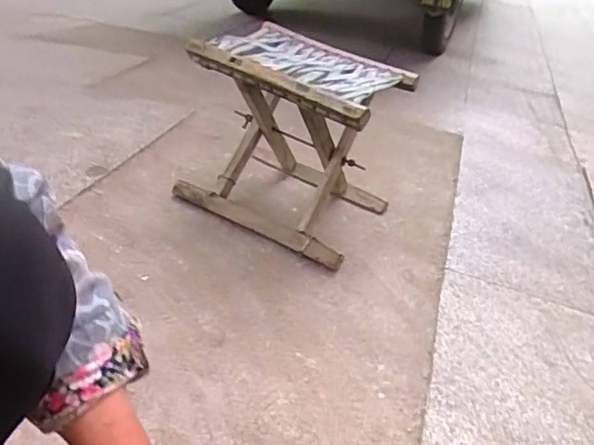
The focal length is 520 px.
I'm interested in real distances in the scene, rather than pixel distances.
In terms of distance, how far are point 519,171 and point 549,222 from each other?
0.21 meters

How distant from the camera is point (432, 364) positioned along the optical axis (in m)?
0.71

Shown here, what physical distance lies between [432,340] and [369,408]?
0.17 m

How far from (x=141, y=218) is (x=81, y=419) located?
0.64 meters

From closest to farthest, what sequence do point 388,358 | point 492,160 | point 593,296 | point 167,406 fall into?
point 167,406
point 388,358
point 593,296
point 492,160

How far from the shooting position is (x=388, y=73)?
2.984ft

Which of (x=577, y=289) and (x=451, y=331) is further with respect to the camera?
(x=577, y=289)

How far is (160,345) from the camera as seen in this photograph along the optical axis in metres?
0.66

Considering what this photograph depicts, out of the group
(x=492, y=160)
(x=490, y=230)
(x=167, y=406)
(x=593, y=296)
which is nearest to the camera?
(x=167, y=406)

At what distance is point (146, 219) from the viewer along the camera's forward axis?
0.94 m

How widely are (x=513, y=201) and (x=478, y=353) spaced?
0.52 metres

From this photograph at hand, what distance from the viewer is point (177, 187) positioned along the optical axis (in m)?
1.00

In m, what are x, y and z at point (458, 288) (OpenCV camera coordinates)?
(0.268, 0.110, 0.862)

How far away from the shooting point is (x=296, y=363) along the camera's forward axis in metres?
0.67

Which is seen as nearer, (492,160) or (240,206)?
(240,206)

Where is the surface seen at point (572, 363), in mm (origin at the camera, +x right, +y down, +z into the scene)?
(395, 202, 743)

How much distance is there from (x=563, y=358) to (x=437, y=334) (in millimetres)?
181

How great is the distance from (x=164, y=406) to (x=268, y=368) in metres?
0.14

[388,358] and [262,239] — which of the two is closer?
[388,358]

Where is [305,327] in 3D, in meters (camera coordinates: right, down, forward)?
(0.012, 0.146, 0.722)

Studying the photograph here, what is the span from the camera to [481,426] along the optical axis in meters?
0.63

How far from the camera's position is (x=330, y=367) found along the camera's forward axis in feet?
2.23

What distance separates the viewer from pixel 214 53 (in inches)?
36.17
